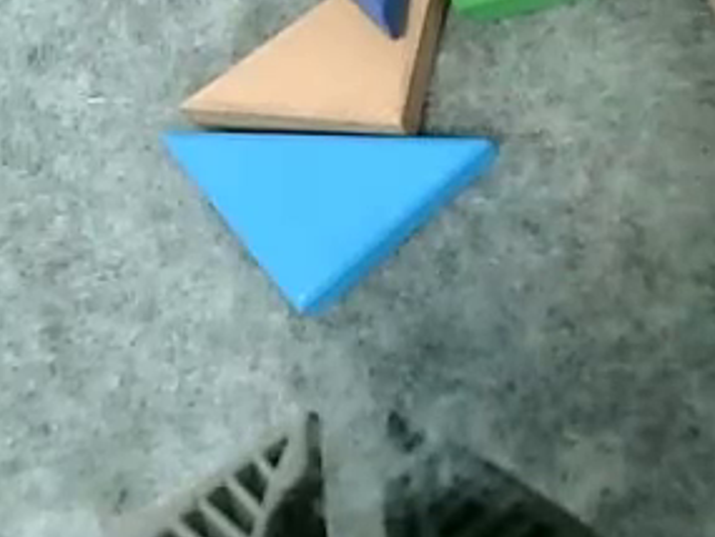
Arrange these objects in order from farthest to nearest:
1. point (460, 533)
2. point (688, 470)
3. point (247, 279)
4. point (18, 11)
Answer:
point (18, 11)
point (247, 279)
point (688, 470)
point (460, 533)

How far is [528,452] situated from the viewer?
0.15 metres

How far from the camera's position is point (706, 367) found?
0.14 m

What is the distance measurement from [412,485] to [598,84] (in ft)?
0.22

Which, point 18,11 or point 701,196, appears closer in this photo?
point 701,196

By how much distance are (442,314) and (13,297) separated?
0.226 ft

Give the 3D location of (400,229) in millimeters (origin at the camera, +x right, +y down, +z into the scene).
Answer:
(6, -5, 156)

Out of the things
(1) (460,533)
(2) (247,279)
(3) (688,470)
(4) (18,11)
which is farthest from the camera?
(4) (18,11)

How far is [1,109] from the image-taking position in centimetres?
18.9

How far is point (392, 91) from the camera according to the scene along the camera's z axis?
0.516ft

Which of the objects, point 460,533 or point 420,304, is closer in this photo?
point 460,533

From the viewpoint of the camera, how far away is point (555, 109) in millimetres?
160

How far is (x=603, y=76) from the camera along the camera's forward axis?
0.521 feet

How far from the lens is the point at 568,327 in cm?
15.2

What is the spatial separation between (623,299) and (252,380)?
0.178 ft

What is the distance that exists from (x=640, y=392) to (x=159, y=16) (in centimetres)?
9.7

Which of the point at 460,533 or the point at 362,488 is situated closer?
the point at 460,533

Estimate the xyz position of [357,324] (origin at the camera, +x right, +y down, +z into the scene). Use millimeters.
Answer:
(0, 8, 161)

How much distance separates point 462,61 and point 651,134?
30 millimetres

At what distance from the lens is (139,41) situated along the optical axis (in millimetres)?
184

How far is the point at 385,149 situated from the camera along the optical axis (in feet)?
0.51

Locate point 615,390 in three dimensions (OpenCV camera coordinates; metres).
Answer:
(0.034, 0.016, 0.148)
